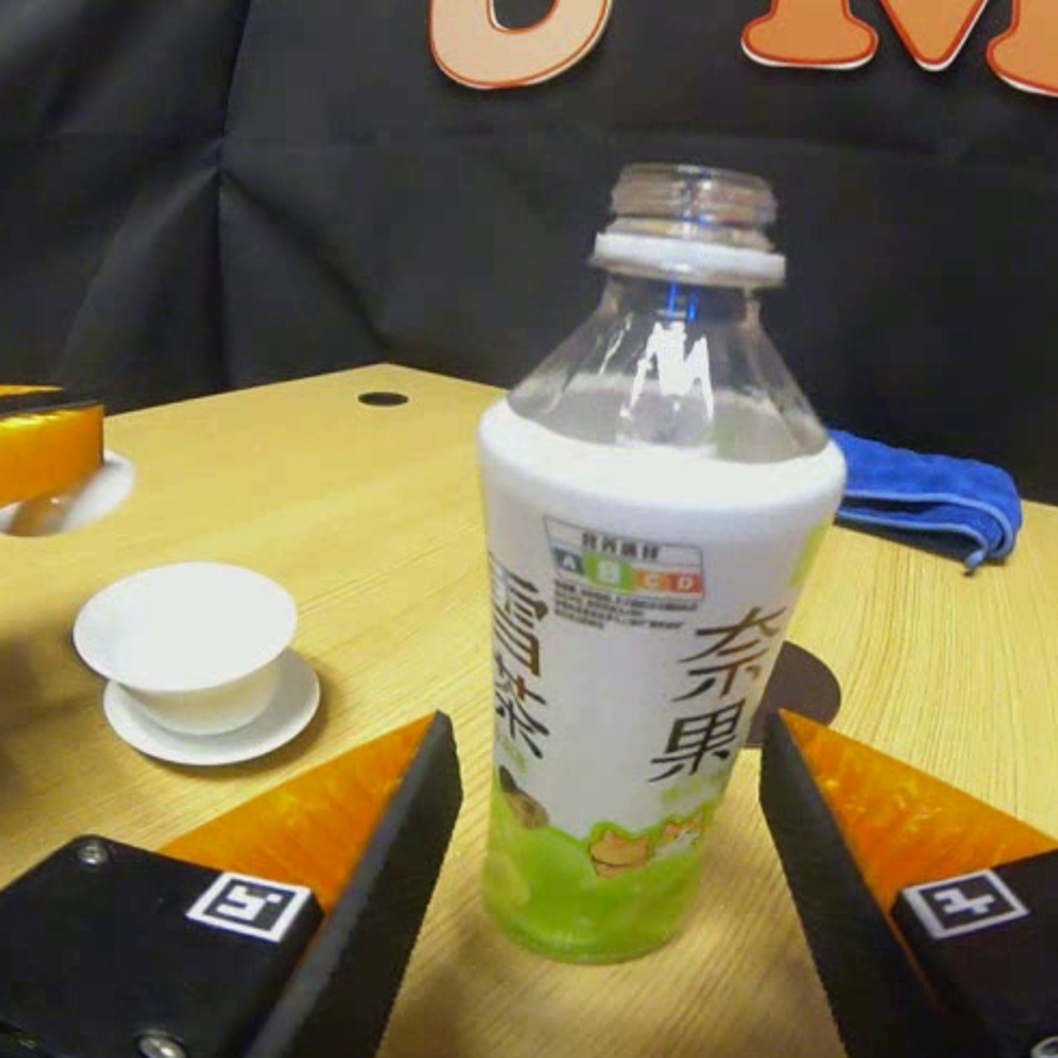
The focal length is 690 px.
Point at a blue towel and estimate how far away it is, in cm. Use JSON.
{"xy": [947, 496], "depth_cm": 40.1}
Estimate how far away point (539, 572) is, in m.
0.09
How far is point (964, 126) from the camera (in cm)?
40.9
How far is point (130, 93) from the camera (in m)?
0.66
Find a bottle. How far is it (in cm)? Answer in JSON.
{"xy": [658, 453], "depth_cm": 8.8}
